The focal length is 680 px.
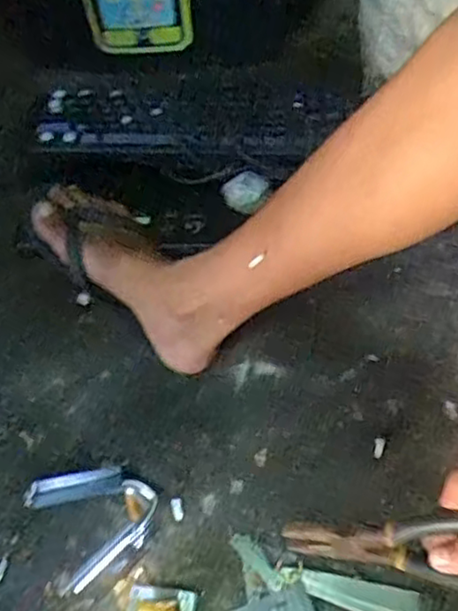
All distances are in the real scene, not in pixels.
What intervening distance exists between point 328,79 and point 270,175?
0.308 metres

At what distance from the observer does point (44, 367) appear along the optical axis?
2.377 ft

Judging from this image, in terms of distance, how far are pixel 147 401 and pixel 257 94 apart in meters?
0.380

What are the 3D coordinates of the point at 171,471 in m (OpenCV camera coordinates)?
(-0.058, 0.166, 0.678)

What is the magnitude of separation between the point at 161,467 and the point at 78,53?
0.546m

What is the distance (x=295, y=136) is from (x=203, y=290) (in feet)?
0.758

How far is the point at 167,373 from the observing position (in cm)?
71.2

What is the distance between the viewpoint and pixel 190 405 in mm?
703

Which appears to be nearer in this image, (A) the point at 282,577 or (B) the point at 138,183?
(A) the point at 282,577

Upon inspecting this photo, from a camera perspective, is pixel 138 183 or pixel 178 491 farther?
pixel 138 183

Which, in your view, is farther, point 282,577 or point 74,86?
point 74,86

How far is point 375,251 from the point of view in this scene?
53.4cm

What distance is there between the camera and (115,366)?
71.4cm

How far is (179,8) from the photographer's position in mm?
808

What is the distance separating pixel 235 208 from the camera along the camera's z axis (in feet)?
2.554

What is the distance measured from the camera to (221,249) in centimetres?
60.1

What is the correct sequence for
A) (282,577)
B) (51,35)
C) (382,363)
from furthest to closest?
1. (51,35)
2. (382,363)
3. (282,577)

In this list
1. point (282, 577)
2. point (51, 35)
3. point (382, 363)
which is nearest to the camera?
point (282, 577)

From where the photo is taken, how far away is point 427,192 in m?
0.468

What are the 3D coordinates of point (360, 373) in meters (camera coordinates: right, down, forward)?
(0.141, 0.073, 0.722)

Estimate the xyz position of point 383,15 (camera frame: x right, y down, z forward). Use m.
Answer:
(0.178, -0.334, 0.783)

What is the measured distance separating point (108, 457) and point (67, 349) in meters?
0.126

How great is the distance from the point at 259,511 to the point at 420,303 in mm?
293
